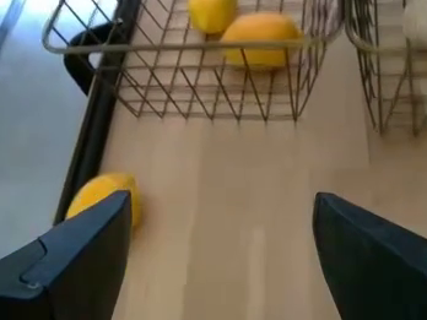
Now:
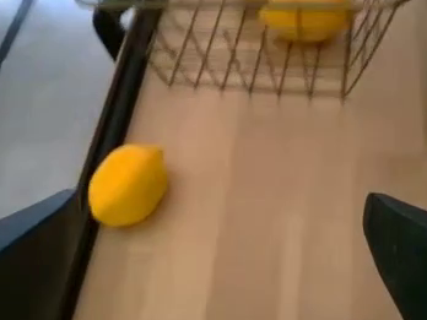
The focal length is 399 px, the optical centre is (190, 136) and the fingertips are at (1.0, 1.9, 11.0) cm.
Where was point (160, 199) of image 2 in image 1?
[134, 222]
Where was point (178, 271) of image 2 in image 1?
[153, 288]
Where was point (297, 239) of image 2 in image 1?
[259, 253]
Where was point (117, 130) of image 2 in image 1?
[91, 161]
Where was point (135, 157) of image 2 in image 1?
[110, 185]
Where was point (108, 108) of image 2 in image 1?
[82, 141]
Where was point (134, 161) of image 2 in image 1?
[109, 188]
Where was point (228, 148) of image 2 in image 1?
[195, 172]
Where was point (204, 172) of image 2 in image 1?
[173, 195]
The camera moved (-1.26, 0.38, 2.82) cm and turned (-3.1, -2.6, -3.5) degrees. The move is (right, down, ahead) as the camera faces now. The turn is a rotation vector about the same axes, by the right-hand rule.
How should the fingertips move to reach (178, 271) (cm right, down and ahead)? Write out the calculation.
Match in image 1: (153, 288)
Lens distortion: small
Corrected for the turn = (153, 288) rotated by (3.1, 2.6, 3.5) degrees = (163, 261)
Shift in x = 163 - 178 = -15 px
Pixels from centre = 163 - 190 = -27 px
Depth = (focal length · move right - pixels from centre · move ahead) / shift = (399 · (-1.26) - (-27) · 2.82) / (-15) = (-502.74 - (-76.14)) / (-15) = -426.6 / (-15) = 28.4 cm
Right of the camera = (x - centre x) · depth / focal length = (178 - 190) · 28.4 / 399 = -0.9 cm
Down from the camera = (y - centre y) · depth / focal length = (271 - 136) · 28.4 / 399 = 9.6 cm
From the fingertips = (right, down, depth) - fingertips = (-0.9, 9.6, 28.4) - (1.0, 1.9, 11.0) = (-1.9, 7.7, 17.4) cm
Would closing now pinch that exact spot? no
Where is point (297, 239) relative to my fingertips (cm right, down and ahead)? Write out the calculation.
Match in image 1: (259, 253)
Lens distortion: small
Corrected for the turn = (259, 253) rotated by (3.1, 2.6, 3.5) degrees = (270, 235)
Shift in x = 270 - 297 = -27 px
Pixels from centre = 270 - 190 = 80 px
Depth = (focal length · move right - pixels from centre · move ahead) / shift = (399 · (-1.26) - 80 · 2.82) / (-27) = (-502.74 - 225.6) / (-27) = -728.34 / (-27) = 27.0 cm
Right of the camera = (x - centre x) · depth / focal length = (297 - 190) · 27.0 / 399 = 7.2 cm
Down from the camera = (y - centre y) · depth / focal length = (239 - 136) · 27.0 / 399 = 7.0 cm
From the fingertips = (right, down, depth) - fingertips = (7.2, 7.0, 27.0) - (1.0, 1.9, 11.0) = (6.2, 5.1, 16.0) cm
Would closing now pinch that exact spot? no
